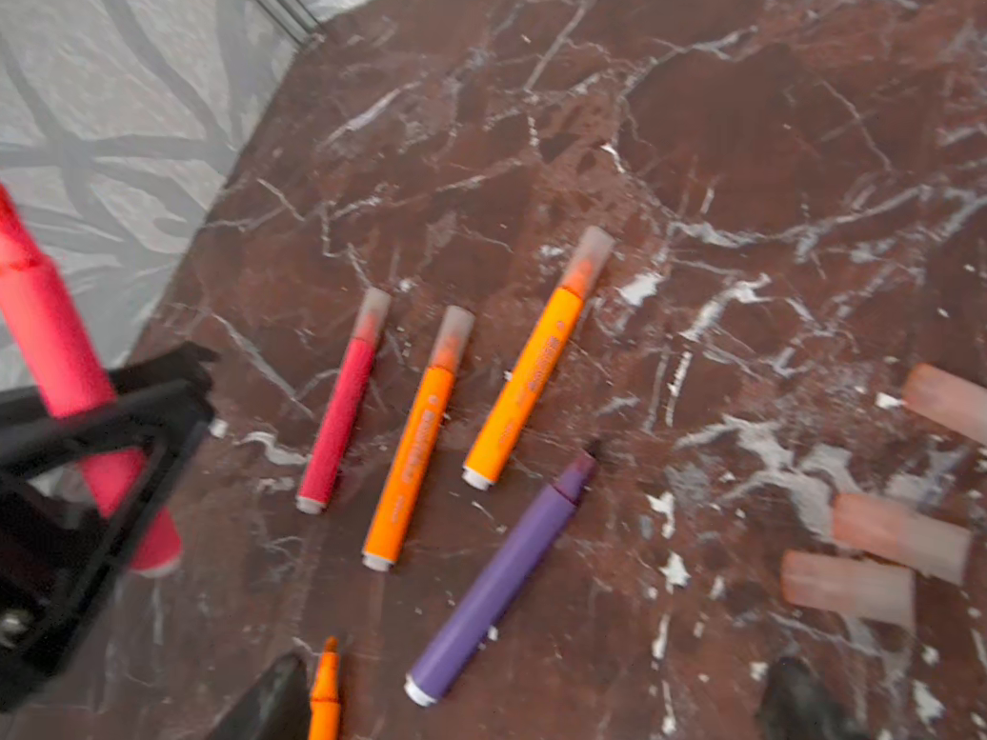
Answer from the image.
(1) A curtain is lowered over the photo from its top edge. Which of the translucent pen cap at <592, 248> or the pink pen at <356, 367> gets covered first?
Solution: the translucent pen cap
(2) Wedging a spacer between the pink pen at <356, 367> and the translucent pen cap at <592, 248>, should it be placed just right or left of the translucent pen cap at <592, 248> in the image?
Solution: left
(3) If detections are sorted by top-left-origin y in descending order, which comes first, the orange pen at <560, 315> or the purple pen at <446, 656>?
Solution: the purple pen
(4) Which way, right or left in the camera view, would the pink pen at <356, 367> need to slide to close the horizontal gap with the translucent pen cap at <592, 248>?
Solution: right
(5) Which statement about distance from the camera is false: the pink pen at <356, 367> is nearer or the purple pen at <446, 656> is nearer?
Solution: the pink pen is nearer
